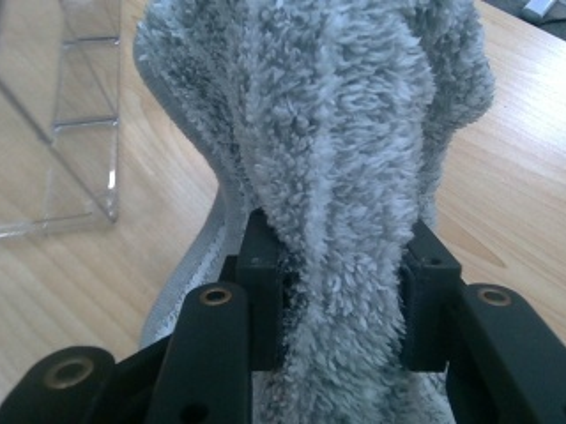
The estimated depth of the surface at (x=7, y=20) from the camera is 30.6 cm.
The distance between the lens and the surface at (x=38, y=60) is 28.8 cm.
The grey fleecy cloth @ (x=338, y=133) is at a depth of 7.6 cm.
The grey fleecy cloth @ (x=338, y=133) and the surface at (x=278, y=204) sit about 1.9 cm from each other.
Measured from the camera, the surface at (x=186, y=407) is 4.8 cm away.
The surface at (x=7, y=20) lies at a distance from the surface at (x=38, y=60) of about 5.5 cm.
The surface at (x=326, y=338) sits 8.0 cm from the camera.
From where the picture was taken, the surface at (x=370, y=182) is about 7.7 cm away.
